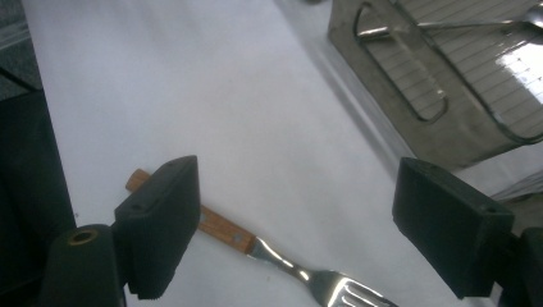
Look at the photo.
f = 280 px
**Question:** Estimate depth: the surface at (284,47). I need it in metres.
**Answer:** about 0.237 metres

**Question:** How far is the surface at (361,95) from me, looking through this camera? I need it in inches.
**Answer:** about 8.6 inches

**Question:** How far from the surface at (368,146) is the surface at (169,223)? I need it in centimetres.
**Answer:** about 16.8 centimetres

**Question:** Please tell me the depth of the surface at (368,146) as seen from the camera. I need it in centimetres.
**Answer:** about 20.7 centimetres

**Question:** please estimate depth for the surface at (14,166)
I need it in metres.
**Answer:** about 0.243 metres

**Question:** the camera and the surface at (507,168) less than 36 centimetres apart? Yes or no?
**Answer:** yes

